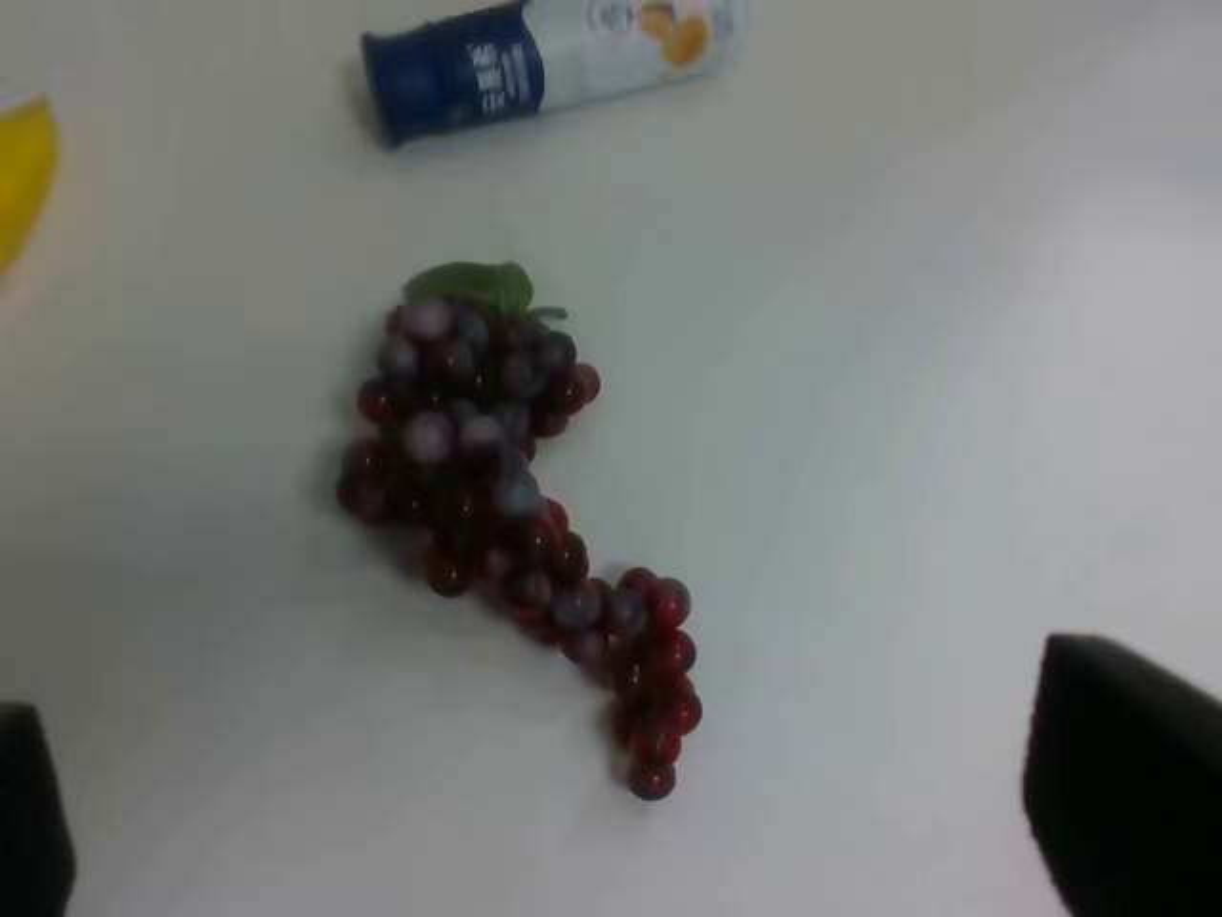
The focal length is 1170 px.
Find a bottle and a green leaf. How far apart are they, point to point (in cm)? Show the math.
Bottle: at (520, 58), depth ≈ 51.3 cm
Green leaf: at (503, 287), depth ≈ 48.6 cm
Gap across the image ≈ 10.4 cm
Depth gap = 51.3 - 48.6 = 2.7 cm
Total distance = √(gap across the image² + depth gap²) = √(10.4² + 2.7²) = 10.7 cm
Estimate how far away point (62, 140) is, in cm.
53.1
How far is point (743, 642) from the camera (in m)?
0.472
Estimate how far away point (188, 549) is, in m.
0.469
